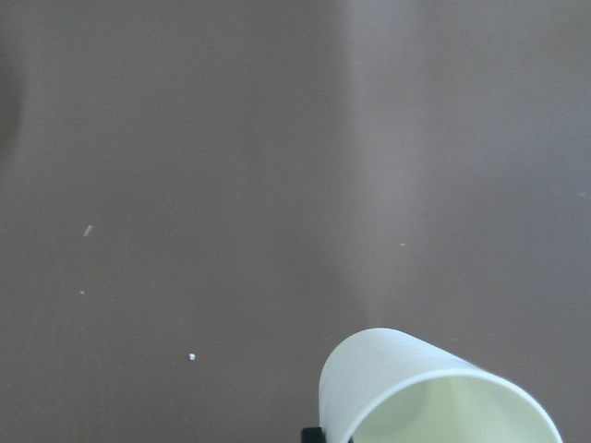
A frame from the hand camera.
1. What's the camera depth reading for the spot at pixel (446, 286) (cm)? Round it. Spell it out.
Twenty-five centimetres
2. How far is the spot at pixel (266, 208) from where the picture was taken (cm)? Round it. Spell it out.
Twenty-six centimetres
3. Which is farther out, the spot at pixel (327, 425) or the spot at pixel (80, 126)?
The spot at pixel (80, 126)
